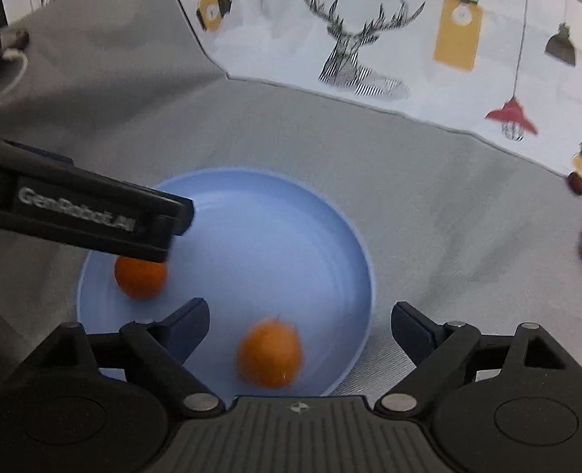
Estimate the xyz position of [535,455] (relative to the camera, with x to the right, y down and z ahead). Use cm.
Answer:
(4.0, 3.7, 3.5)

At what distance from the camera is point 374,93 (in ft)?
1.348

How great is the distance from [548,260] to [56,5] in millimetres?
587

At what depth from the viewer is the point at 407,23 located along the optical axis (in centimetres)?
40.3

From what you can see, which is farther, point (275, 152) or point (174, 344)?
point (275, 152)

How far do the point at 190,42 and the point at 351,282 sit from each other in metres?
0.367

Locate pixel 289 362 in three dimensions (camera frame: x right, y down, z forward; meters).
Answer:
(-0.001, 0.069, 0.175)

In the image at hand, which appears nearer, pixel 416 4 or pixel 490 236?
pixel 490 236

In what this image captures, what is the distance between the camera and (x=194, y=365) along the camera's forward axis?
0.645 ft

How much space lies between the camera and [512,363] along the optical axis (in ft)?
0.214

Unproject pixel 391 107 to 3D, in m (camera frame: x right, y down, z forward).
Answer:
(0.128, -0.165, 0.396)

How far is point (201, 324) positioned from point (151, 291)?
0.346 ft

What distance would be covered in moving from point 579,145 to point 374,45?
0.346 m

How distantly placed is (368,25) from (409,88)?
12.3 centimetres

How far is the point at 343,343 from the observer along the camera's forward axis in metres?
0.197

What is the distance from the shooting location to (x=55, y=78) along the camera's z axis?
0.726ft

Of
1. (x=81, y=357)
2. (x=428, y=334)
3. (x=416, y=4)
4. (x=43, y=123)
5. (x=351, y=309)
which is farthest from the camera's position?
(x=416, y=4)

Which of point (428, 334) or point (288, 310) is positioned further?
point (288, 310)

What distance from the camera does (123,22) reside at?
0.279m

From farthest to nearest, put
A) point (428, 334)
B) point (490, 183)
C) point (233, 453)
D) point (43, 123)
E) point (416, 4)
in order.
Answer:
point (416, 4), point (490, 183), point (43, 123), point (428, 334), point (233, 453)

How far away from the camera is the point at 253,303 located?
225 millimetres

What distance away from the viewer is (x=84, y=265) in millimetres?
210

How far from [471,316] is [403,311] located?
13.0cm
